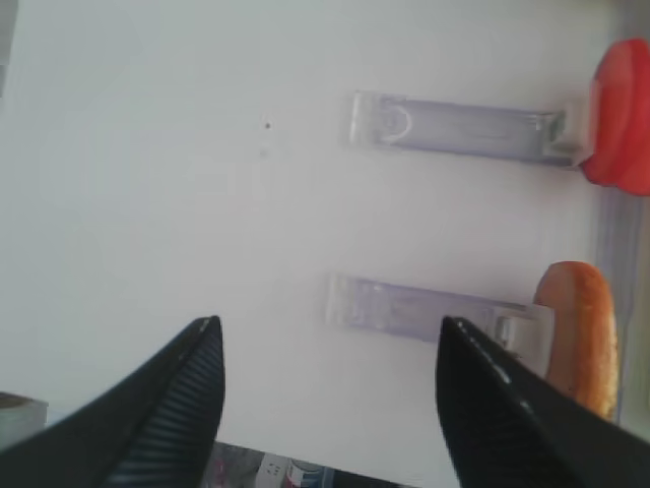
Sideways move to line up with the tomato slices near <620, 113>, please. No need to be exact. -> 6 in right
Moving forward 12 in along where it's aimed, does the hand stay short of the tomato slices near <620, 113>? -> No
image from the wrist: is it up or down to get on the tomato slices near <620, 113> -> Up
